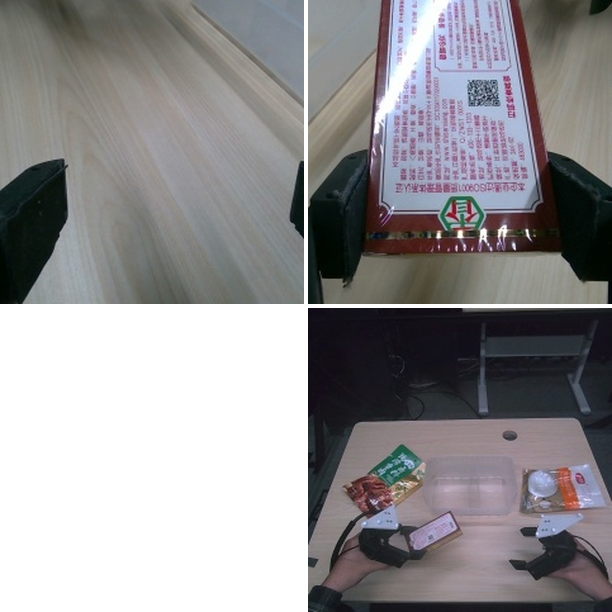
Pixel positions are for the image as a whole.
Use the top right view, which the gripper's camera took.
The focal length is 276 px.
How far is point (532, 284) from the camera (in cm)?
15.5
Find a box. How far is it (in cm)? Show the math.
Position in the image: (456, 127)
Endpoints: (373, 127), (540, 127)
Span in pixels = 540 - 373 = 167 px
True span ≈ 5.2 cm
Distance = focal length * true span / span in pixels = 276 * 5.2 / 167 = 8.6 cm
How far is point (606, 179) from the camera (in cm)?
20.0
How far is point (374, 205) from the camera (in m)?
0.077
